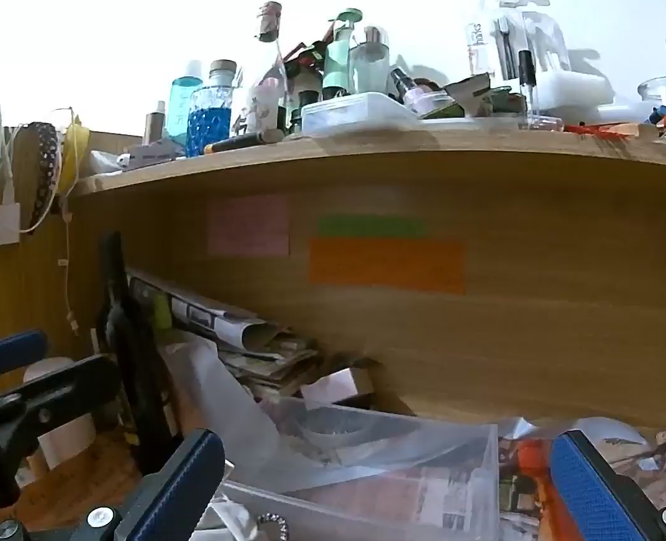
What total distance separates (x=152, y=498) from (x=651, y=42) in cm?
61.8

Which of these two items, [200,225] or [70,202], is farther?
[200,225]

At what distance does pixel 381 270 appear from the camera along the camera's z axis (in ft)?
1.594

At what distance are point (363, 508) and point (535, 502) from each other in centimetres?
18.3

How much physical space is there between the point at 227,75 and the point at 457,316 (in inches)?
15.05

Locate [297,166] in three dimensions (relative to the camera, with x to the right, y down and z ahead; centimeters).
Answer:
(-3.1, -8.7, 31.9)

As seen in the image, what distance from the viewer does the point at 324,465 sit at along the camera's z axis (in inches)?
15.86

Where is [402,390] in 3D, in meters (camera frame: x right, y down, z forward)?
(0.091, 0.158, 0.491)

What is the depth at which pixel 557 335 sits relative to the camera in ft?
1.318

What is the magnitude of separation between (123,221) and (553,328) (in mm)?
603

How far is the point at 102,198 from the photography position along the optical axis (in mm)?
471

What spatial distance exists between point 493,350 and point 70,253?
0.558 metres

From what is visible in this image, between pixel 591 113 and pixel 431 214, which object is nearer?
pixel 591 113

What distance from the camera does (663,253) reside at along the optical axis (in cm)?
33.3

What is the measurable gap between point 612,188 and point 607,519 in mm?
387

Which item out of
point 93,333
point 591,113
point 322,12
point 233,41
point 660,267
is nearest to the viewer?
point 591,113

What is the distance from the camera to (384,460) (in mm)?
399

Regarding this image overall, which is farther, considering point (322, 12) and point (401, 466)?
point (322, 12)

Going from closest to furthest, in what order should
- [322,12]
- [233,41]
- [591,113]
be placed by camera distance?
[591,113] → [322,12] → [233,41]

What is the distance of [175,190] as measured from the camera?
19.58 inches

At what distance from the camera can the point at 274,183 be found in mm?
478

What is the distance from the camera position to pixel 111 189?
15.38 inches

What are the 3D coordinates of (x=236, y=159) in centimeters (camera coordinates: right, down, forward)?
(-7.8, -8.9, 29.8)
